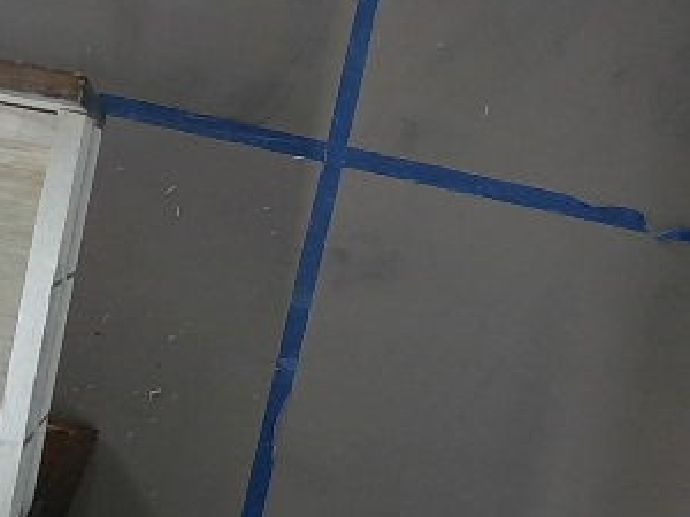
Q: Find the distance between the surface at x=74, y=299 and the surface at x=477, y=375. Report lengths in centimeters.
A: 19.7
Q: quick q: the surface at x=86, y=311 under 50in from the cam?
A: Yes.
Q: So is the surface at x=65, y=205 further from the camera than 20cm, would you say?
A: Yes.
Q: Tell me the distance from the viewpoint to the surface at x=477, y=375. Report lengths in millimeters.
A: 529
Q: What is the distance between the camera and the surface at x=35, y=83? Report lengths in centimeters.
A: 31.3
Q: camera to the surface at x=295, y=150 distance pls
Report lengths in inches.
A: 20.0
